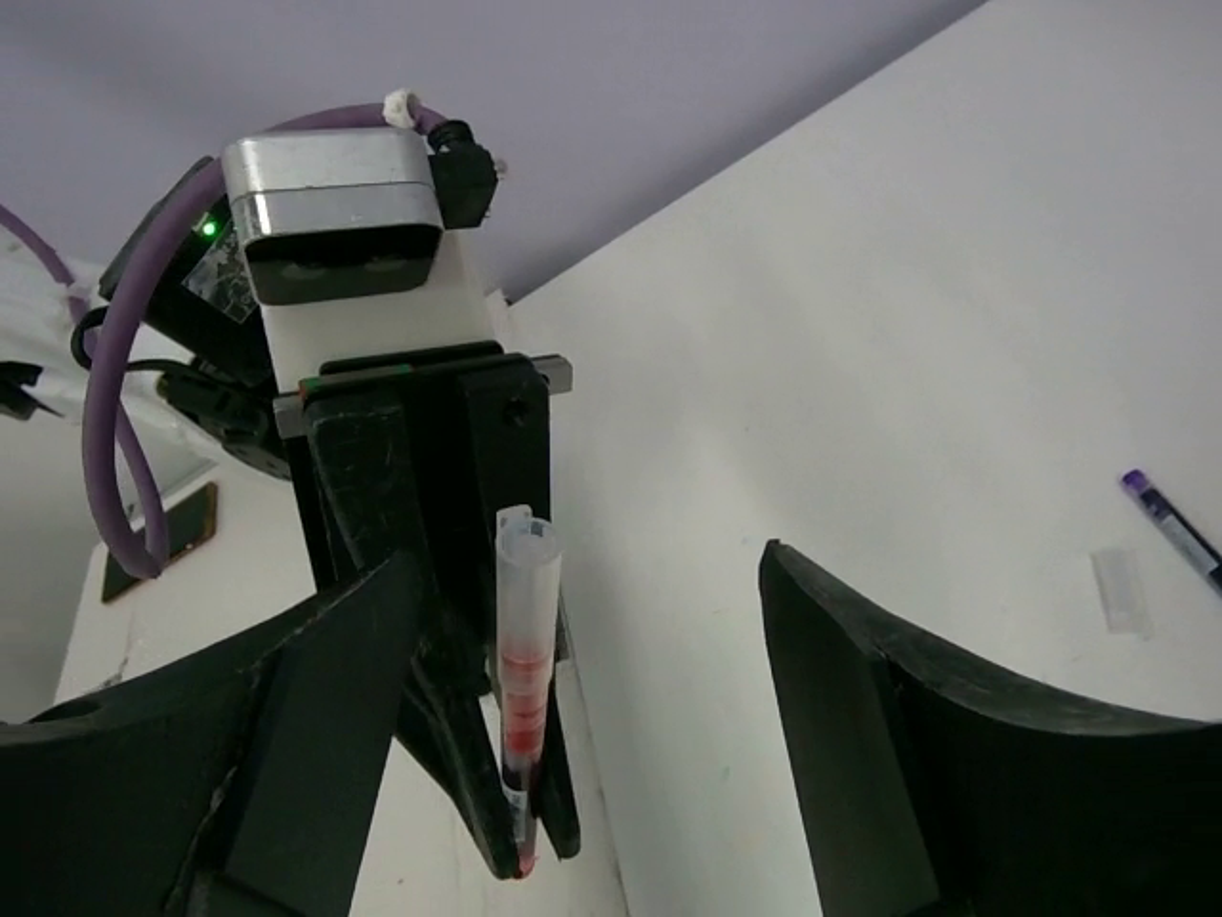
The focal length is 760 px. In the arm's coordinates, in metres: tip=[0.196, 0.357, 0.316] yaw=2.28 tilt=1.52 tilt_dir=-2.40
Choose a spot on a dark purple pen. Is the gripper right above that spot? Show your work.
Dark purple pen: pixel (1190, 543)
Where the gripper would land: (889, 825)
Gap right in the picture ≈ 0.164 m
Gap up in the picture ≈ 0.103 m
Picture right, in the arm's axes = (cos(yaw), sin(yaw)) = (cos(2.28), sin(2.28)) = (-0.651, 0.759)
Picture up, in the arm's axes = (-sin(yaw), cos(yaw)) = (-0.759, -0.651)
Move = gap right × picture right + gap up × picture up = 0.164 × (-0.651, 0.759) + 0.103 × (-0.759, -0.651) = (-0.185, 0.057) m
Target = tip + move = (0.196, 0.357) + (-0.185, 0.057) = (0.011, 0.414) m
Length of the move = √((-0.185)² + 0.057²) = 0.194 m
Lined up (within 0.02 m)? 0.194 ≥ 0.02, so no
